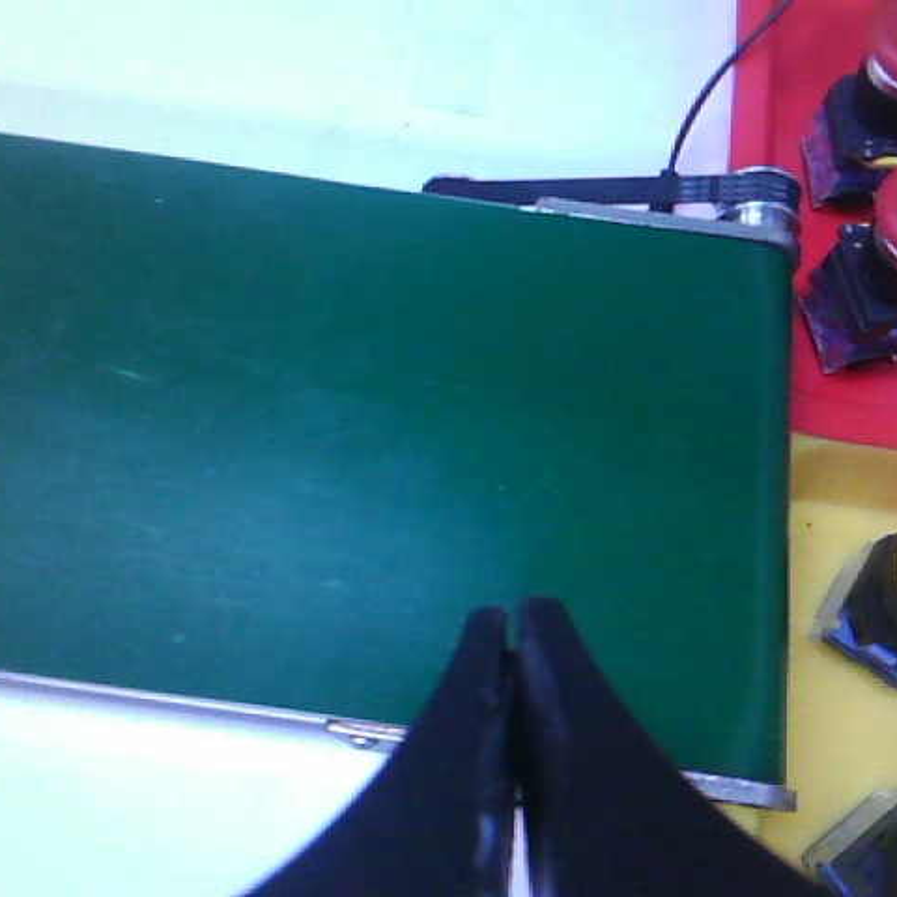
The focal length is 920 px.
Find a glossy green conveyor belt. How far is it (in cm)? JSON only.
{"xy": [255, 425], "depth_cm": 24.3}
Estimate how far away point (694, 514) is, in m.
0.241
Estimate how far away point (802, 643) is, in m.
0.301
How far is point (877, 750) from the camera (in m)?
0.290
